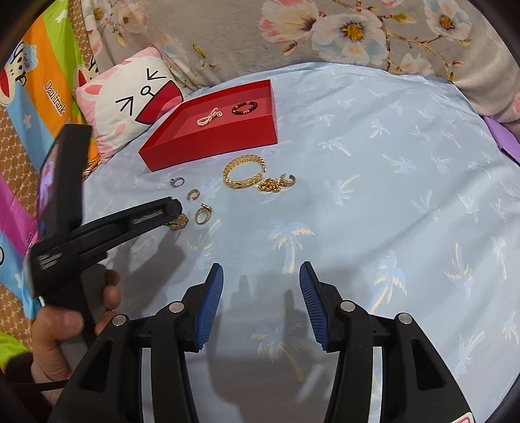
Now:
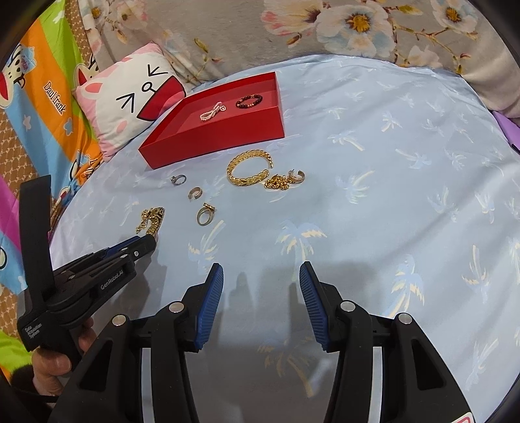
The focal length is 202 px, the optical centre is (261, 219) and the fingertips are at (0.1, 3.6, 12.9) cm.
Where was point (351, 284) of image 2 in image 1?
[337, 278]
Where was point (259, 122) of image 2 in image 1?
[254, 128]
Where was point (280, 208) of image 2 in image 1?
[272, 209]
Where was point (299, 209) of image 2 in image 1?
[290, 210]
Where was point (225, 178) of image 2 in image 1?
[221, 181]
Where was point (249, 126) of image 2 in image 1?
[244, 131]
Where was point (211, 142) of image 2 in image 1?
[208, 146]
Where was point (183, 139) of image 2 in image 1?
[181, 143]
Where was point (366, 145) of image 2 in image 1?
[354, 151]
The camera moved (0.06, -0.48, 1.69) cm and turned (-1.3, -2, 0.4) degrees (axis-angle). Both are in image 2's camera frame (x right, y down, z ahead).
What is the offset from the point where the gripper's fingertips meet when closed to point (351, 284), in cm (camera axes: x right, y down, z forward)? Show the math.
Same point in image 1: (337, 278)
Lens distortion: too large to triangulate
Estimated depth ≈ 13.4 cm
Right of the camera ≈ 6.7 cm
Down from the camera ≈ 4.9 cm
Offset = (right, down, depth) - fingertips = (6.7, 4.9, 13.4) - (0.1, 3.6, 12.9) = (6.6, 1.3, 0.5) cm
Between the fingers? no
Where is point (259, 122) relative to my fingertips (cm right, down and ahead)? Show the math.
Same point in image 1: (254, 128)
Lens distortion: small
Without the rotation = (254, 128) rotated by (1.3, 2, -0.4) degrees = (260, 123)
Parallax in x = 260 - 259 = 1 px, too small to triangulate
Estimated depth ≈ 25.2 cm
Right of the camera ≈ -0.2 cm
Down from the camera ≈ -13.0 cm
Offset = (right, down, depth) - fingertips = (-0.2, -13.0, 25.2) - (0.1, 3.6, 12.9) = (-0.3, -16.6, 12.3) cm
Between the fingers? no
